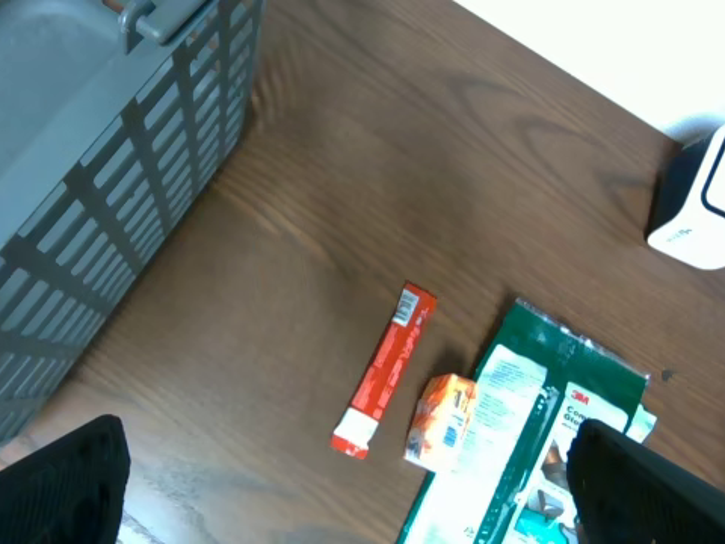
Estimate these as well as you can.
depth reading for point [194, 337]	0.408 m.
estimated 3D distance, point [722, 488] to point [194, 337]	0.515 m.
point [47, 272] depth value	0.229 m.
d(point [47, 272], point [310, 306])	0.233 m.
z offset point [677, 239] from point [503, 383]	0.080 m.
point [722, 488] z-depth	0.473 m.
